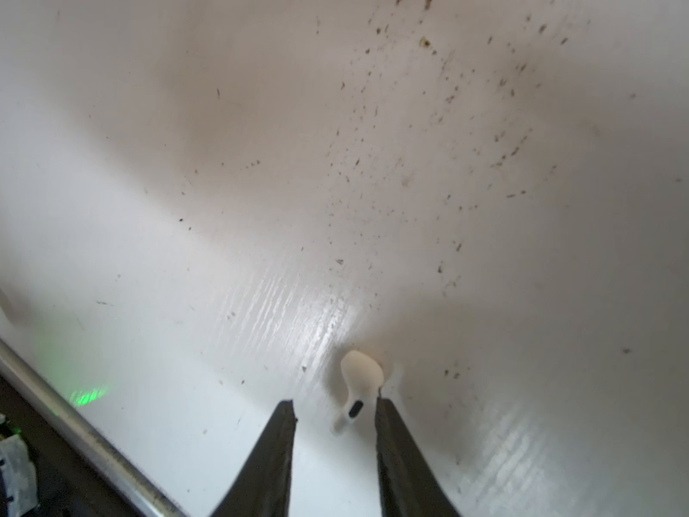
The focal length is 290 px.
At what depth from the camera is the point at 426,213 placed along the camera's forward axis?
0.106m

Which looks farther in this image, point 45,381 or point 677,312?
point 45,381

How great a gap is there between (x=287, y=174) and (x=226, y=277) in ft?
0.166

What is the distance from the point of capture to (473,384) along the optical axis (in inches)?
4.14

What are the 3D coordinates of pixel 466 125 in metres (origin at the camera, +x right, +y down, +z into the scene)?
(0.043, -0.044, 0.102)

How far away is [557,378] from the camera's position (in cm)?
9.9

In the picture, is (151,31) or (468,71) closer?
(468,71)

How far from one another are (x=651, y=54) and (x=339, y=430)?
15.7cm

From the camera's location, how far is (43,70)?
6.00 inches

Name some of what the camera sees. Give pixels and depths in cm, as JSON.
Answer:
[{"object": "loose earbud", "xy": [359, 378], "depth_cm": 10.9}]

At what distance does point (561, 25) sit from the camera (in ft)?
0.309

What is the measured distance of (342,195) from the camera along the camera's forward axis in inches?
4.48

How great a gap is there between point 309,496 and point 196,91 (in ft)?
0.565

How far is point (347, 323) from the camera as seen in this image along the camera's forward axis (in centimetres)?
11.5

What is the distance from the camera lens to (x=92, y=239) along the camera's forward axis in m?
0.147

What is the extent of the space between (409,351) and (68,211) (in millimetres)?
187

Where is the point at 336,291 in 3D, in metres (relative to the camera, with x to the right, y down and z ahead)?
(-0.003, 0.012, 0.116)

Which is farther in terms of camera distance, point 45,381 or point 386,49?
point 45,381
